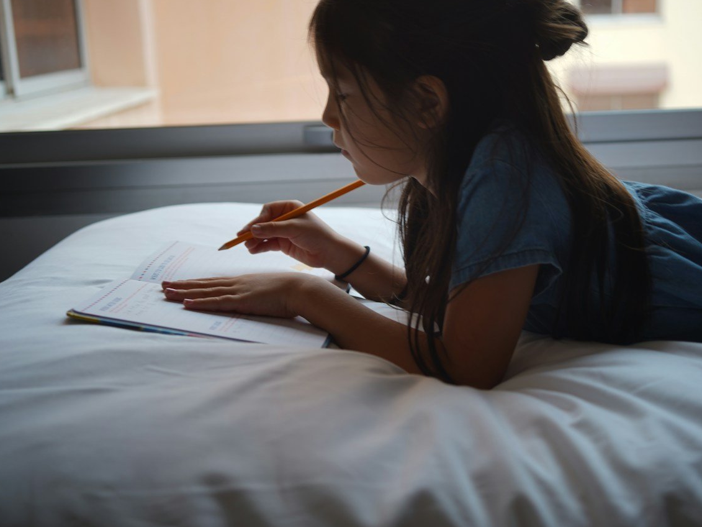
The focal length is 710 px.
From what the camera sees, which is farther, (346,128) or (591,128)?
(591,128)

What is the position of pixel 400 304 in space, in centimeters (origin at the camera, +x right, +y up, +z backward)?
(7, -6, -94)

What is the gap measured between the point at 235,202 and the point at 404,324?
88cm

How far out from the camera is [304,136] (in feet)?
5.20

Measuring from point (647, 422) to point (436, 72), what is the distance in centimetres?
41

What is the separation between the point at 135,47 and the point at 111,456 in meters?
1.37

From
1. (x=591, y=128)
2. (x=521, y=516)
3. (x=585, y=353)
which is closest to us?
(x=521, y=516)

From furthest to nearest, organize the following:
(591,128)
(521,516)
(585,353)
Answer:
1. (591,128)
2. (585,353)
3. (521,516)

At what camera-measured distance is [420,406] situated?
0.59 metres

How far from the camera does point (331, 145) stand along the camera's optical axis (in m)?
1.56

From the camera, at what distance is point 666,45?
166cm

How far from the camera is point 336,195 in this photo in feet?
3.09

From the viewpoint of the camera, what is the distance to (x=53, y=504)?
500 mm

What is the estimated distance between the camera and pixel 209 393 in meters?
0.60

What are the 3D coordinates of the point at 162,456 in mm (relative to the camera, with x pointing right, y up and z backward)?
(-135, -139, -525)

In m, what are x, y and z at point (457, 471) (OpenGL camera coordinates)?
(0.08, -0.15, -0.50)

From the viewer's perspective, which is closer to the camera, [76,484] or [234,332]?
[76,484]

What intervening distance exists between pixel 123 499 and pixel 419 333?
0.35 metres

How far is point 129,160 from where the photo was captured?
62.7 inches

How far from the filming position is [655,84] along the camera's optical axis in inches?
66.7

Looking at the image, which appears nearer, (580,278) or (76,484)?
(76,484)

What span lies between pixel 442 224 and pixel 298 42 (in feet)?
3.28

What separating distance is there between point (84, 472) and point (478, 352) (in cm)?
36
